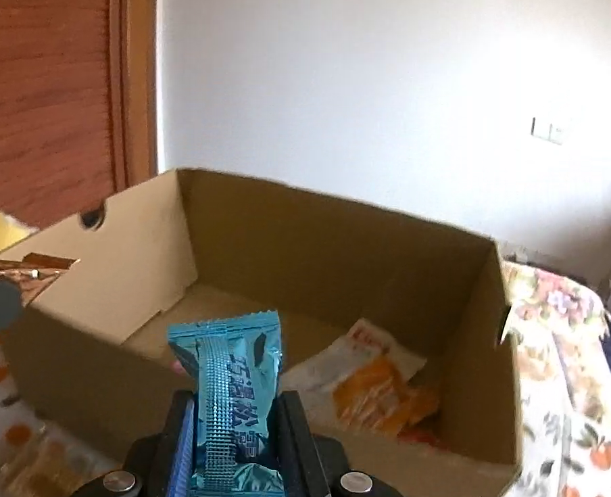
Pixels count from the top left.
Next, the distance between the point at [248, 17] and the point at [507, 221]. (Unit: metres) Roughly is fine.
My estimate is 1.57 m.

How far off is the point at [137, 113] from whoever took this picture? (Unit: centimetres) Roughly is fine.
It's about 189 cm away.

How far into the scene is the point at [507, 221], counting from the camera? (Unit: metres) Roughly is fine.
I'd say 1.85 m.

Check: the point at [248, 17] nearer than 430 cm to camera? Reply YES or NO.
YES

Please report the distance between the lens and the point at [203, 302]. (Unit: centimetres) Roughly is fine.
40 cm or so.

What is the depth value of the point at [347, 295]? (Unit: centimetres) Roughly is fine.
38 cm or so.

